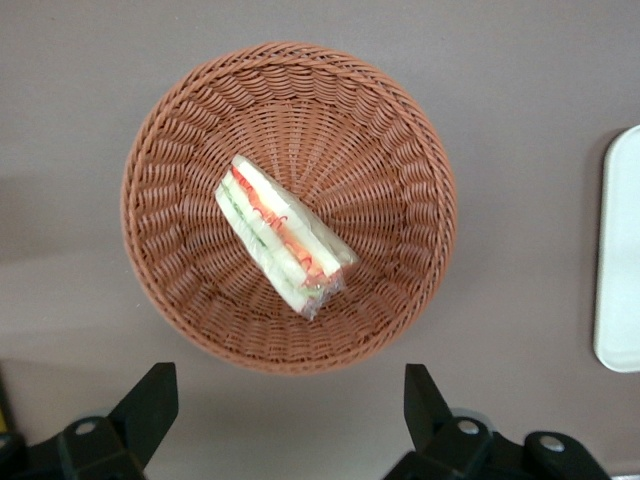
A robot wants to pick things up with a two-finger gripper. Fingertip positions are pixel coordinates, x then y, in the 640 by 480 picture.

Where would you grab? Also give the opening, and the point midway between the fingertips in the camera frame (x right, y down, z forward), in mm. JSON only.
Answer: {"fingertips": [[270, 293], [322, 215]], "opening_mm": 74, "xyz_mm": [-21, 8, 299]}

